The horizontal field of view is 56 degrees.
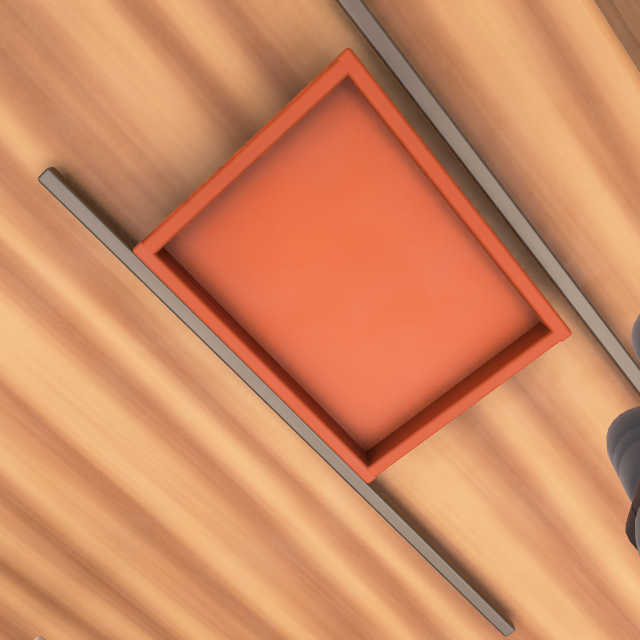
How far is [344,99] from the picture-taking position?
286 millimetres

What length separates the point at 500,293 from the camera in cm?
32.1

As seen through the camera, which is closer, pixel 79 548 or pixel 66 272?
pixel 66 272

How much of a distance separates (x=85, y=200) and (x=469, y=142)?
20.1cm

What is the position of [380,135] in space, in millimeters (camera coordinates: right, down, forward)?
(29, -89, 292)

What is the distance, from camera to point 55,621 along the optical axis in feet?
1.403

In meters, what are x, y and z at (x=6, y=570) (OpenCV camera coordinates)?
(-0.212, 0.170, 0.411)

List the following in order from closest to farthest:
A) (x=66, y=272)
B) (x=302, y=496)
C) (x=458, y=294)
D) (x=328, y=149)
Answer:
1. (x=328, y=149)
2. (x=458, y=294)
3. (x=66, y=272)
4. (x=302, y=496)

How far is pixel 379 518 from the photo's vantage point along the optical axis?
403 millimetres

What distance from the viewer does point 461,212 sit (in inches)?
11.39

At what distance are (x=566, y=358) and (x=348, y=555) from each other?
0.636 ft

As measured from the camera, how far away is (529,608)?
1.417 feet

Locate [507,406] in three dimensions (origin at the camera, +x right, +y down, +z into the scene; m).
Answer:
(0.116, 0.053, 0.376)

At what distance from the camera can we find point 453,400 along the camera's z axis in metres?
0.328

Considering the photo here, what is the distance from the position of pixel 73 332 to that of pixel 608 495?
1.160 feet

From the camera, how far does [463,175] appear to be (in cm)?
32.7

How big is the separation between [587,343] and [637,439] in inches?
8.99

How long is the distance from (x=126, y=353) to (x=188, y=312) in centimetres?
5.2

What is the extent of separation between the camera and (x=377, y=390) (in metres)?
0.339

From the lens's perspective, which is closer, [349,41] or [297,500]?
[349,41]

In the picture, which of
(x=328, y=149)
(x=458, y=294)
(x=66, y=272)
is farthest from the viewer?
(x=66, y=272)

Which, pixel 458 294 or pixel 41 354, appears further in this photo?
pixel 41 354

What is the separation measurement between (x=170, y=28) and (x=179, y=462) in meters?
0.249
